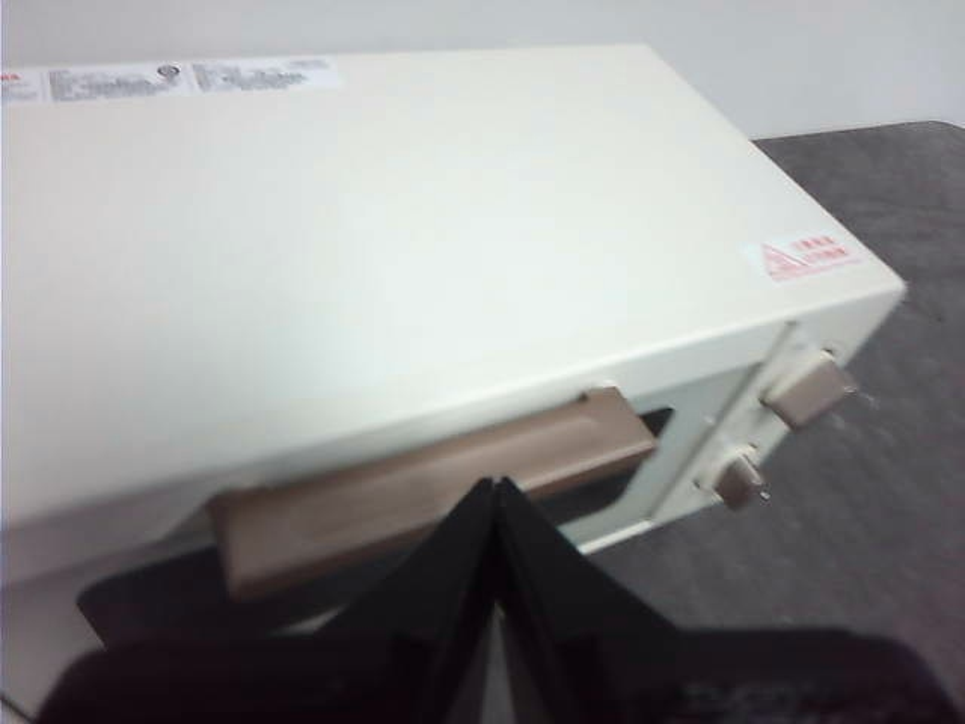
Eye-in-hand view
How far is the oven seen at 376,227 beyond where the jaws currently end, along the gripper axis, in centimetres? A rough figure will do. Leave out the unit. 14
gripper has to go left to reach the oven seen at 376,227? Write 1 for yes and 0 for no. 1
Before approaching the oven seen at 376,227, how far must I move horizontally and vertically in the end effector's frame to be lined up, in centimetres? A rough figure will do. 4 to the left; 3 up
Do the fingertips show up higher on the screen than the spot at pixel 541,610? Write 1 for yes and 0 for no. 1
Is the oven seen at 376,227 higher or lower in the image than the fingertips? higher
